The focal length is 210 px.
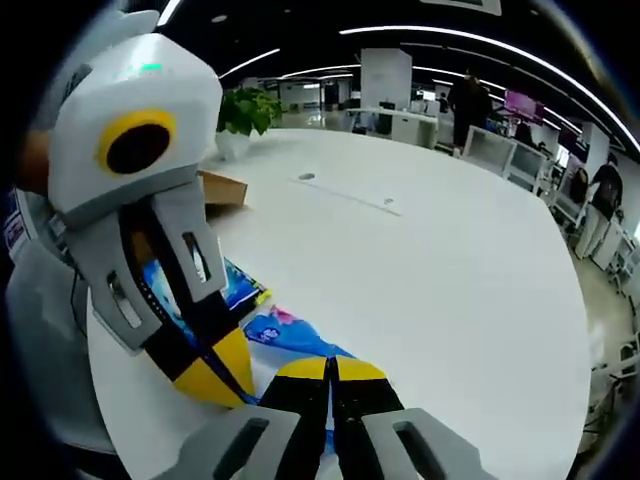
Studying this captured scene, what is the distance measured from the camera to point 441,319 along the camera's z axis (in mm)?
203

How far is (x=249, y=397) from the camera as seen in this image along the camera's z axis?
96 millimetres

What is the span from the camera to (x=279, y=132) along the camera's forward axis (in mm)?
1074

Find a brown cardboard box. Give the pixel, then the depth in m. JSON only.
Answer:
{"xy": [225, 189], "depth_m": 0.328}

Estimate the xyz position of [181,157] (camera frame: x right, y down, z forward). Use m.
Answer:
(-0.051, -0.035, 0.054)

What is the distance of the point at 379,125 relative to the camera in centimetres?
383.9

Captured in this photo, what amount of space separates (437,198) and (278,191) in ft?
1.137

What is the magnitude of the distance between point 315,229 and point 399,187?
0.789 feet

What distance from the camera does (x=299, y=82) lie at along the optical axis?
457.6 centimetres

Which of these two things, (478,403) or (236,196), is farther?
(236,196)

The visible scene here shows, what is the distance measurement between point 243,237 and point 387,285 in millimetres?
230

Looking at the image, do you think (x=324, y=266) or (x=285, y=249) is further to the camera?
(x=285, y=249)

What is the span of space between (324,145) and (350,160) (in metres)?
0.228

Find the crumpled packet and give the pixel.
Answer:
[285,332]

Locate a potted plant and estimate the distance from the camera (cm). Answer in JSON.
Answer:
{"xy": [248, 110], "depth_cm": 55.7}

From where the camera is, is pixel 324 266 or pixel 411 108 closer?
pixel 324 266

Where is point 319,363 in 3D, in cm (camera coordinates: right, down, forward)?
(-0.5, 5.1, 9.2)

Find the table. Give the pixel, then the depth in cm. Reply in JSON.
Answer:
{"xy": [420, 260], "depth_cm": 27.0}

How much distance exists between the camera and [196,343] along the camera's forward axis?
3.21 inches

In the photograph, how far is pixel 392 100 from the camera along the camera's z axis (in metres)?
3.955

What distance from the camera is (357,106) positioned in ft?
14.754
